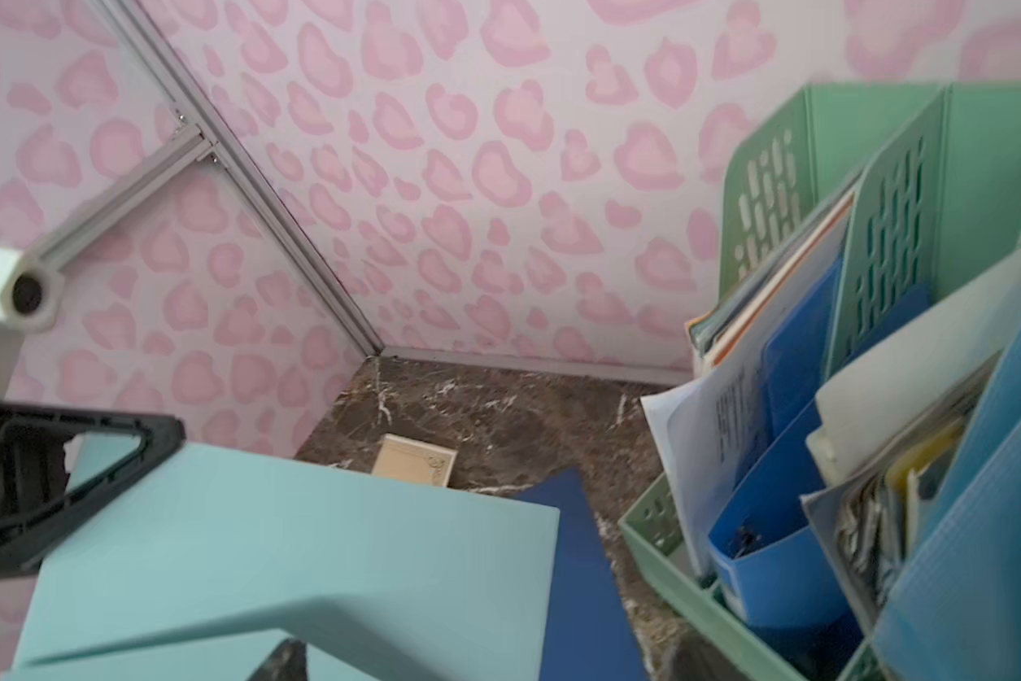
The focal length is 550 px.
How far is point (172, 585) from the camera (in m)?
0.224
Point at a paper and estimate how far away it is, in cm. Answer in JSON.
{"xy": [399, 574], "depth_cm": 23.5}
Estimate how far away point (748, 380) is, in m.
0.296
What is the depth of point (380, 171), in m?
0.660
